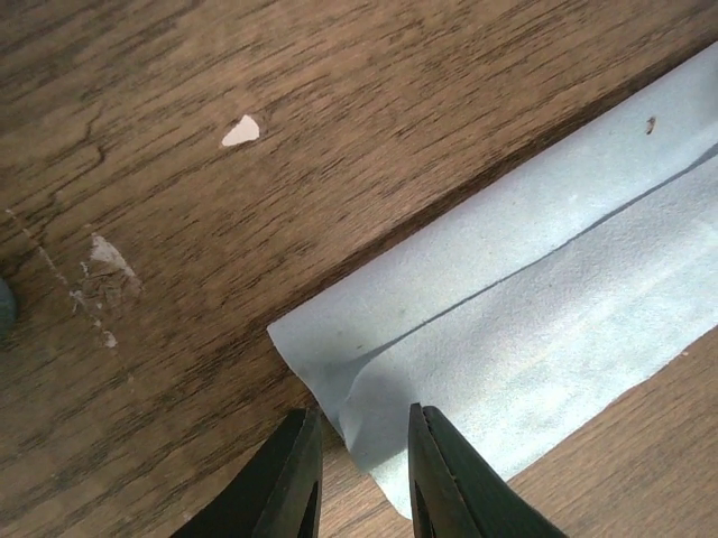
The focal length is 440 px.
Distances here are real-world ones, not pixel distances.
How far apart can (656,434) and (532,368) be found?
5.0 centimetres

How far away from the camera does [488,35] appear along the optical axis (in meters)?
0.097

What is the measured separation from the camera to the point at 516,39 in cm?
9.8

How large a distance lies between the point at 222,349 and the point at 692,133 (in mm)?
122

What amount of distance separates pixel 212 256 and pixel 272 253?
1.2 cm

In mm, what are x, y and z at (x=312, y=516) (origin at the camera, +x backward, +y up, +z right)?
(-84, -47, -10)

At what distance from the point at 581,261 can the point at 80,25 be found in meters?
0.117

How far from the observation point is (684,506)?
128 mm

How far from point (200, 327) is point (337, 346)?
1.17 inches

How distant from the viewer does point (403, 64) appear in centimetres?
9.5

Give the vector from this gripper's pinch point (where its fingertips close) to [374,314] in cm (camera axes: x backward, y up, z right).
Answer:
(-0.2, 2.6, 0.2)

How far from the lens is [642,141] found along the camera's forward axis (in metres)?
0.102

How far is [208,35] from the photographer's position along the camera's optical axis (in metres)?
0.087

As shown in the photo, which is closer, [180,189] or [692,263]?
[180,189]

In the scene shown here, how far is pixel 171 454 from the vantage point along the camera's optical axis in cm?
9.7

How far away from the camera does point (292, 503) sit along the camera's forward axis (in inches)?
2.58

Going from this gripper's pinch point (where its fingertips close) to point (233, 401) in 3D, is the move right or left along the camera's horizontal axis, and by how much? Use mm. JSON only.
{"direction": "left", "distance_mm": 30}

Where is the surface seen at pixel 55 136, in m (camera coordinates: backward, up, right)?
(-0.084, 0.026, -0.060)

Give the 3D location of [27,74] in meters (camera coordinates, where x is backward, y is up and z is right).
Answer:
(-0.082, 0.037, -0.063)

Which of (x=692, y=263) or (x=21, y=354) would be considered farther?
(x=692, y=263)

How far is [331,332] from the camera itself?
9.6 cm

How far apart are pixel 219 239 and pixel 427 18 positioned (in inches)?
2.57

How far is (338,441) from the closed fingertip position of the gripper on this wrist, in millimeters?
12

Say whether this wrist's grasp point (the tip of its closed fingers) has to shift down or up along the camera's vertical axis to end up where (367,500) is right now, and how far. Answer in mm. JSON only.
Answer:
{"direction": "down", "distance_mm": 22}
